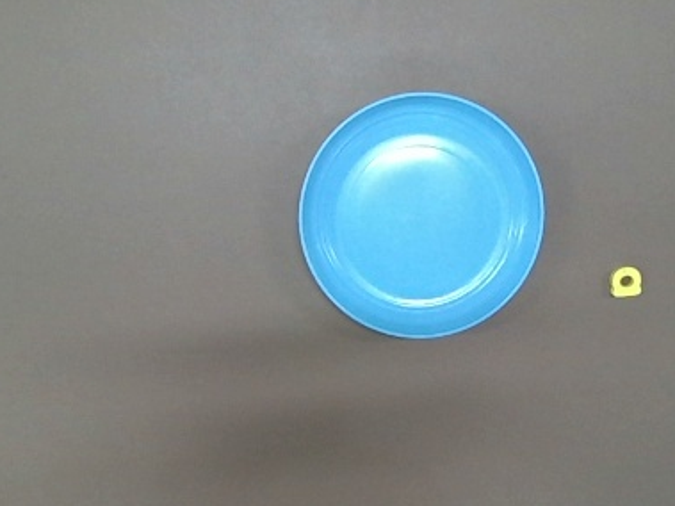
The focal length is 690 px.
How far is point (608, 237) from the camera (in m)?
0.584
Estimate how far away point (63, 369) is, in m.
0.592
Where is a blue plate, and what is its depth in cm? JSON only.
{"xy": [422, 212], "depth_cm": 57.0}
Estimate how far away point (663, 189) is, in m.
0.578
